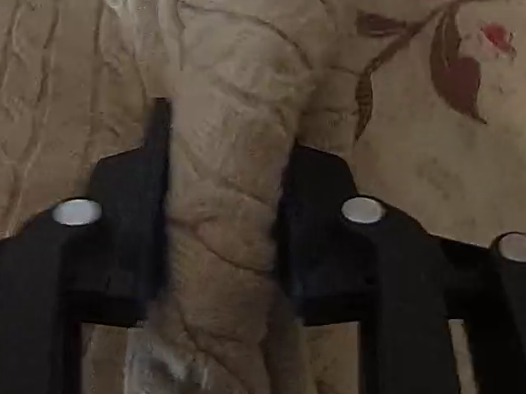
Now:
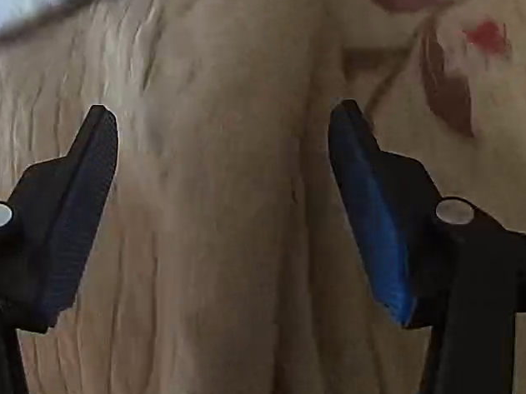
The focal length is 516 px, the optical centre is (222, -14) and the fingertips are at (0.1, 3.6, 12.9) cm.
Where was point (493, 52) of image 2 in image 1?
[503, 51]
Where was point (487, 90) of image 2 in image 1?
[494, 79]
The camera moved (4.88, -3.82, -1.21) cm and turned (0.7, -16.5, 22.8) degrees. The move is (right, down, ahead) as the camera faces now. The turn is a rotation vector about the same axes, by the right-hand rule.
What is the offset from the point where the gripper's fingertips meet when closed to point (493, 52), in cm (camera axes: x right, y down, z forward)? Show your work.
Match in image 1: (503, 51)
Lens distortion: large, but it mostly cancels out here
Corrected for the turn = (503, 51) rotated by (-0.7, 16.5, -22.8) degrees = (742, -102)
Shift in x = 742 - 493 = 249 px
Pixels from centre = 742 - 222 = 520 px
Depth = (focal length · move right - pixels from centre · move ahead) / shift = (516 · 4.88 - 520 · (-1.21)) / 249 = (2518.08 - (-629.2)) / 249 = 3147.28 / 249 = 12.6 cm
Right of the camera ≈ 7.4 cm
Down from the camera ≈ 1.8 cm
Offset = (right, down, depth) - fingertips = (7.4, 1.8, 12.6) - (0.1, 3.6, 12.9) = (7.3, -1.8, -0.3) cm
Between the fingers? no
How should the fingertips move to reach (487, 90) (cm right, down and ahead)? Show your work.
Match in image 1: (494, 79)
Lens distortion: large, but it mostly cancels out here
Corrected for the turn = (494, 79) rotated by (-0.7, 16.5, -22.8) degrees = (744, -66)
Shift in x = 744 - 487 = 257 px
Pixels from centre = 744 - 222 = 522 px
Depth = (focal length · move right - pixels from centre · move ahead) / shift = (516 · 4.88 - 522 · (-1.21)) / 257 = (2518.08 - (-631.62)) / 257 = 3149.7 / 257 = 12.3 cm
Right of the camera ≈ 7.1 cm
Down from the camera ≈ 2.8 cm
Offset = (right, down, depth) - fingertips = (7.1, 2.8, 12.3) - (0.1, 3.6, 12.9) = (7.0, -0.8, -0.6) cm
Between the fingers? no
